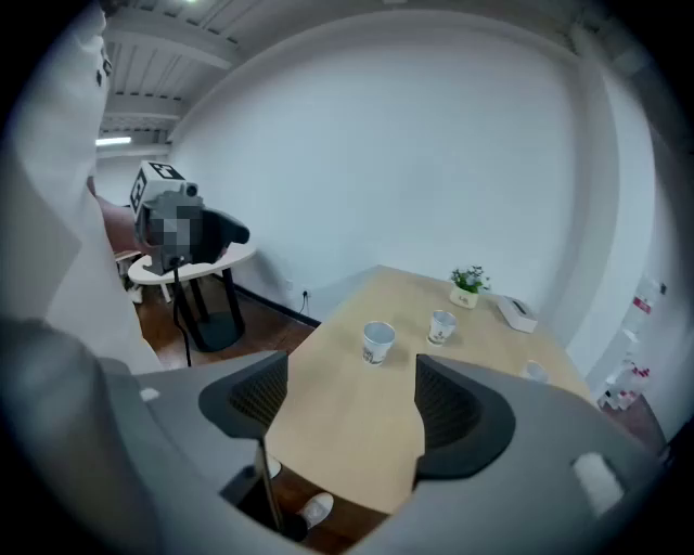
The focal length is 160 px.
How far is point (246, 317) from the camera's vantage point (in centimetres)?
161.3

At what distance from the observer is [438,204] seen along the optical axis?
773 mm

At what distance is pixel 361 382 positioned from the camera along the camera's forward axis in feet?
1.074

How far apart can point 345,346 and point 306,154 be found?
1258 millimetres

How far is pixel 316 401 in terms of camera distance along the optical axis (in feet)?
0.919

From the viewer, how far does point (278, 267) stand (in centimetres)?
151.6

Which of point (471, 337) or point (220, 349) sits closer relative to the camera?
point (471, 337)

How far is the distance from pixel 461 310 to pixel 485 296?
0.305m

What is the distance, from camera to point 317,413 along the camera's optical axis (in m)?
0.257

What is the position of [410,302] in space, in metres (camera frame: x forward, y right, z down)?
(0.658, 0.264, 0.114)

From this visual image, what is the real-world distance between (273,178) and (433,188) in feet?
4.034

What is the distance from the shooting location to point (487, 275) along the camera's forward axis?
750 millimetres

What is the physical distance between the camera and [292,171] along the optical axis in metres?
1.108

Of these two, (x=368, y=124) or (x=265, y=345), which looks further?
(x=265, y=345)

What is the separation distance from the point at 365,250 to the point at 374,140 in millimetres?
691

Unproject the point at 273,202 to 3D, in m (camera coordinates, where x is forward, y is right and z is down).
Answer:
(1.286, -0.642, -0.644)

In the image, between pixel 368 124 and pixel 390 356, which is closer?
pixel 390 356
